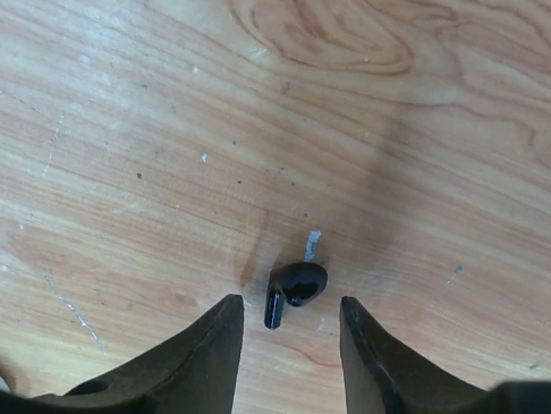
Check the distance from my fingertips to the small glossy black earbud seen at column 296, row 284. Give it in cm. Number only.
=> 0.9
